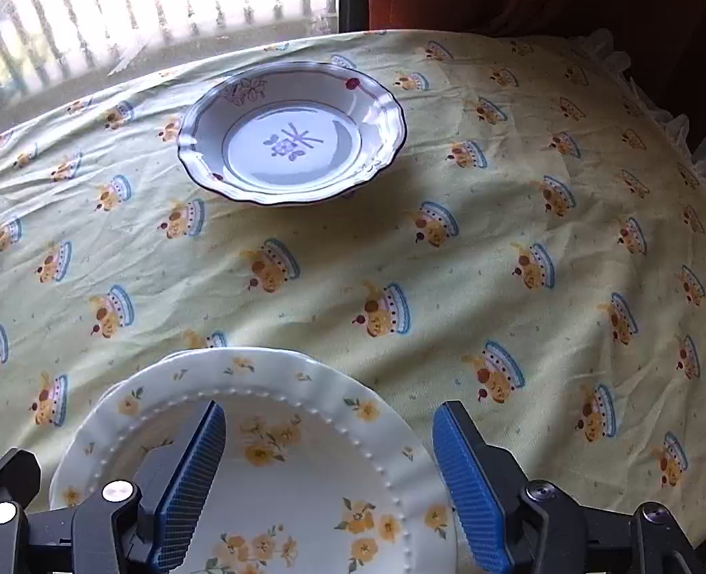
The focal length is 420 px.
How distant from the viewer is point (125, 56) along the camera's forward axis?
5.283ft

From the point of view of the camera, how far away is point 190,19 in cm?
158.3

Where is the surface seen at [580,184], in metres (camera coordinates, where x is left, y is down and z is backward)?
(-0.199, -0.090, -0.316)

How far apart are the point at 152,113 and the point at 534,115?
0.38m

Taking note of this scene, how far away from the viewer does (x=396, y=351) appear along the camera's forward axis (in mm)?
244

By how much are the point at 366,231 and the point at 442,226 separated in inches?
2.11

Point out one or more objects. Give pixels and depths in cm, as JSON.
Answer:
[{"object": "yellow-flowered plates", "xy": [291, 523], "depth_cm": 17.9}, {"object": "bench", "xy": [534, 219], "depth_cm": 29.8}]

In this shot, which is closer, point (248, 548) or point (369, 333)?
point (248, 548)

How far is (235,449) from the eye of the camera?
19.7cm

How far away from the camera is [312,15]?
1.76 m

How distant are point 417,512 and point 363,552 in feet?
0.11

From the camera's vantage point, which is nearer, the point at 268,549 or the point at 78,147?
the point at 268,549

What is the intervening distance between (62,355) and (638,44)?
2.373 feet

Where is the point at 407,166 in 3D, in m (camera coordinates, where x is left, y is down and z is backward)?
(-0.044, -0.096, -0.320)

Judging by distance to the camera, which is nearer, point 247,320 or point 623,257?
point 247,320

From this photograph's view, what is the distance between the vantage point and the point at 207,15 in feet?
5.25

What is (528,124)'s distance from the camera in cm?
35.8

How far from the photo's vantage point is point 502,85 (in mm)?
389
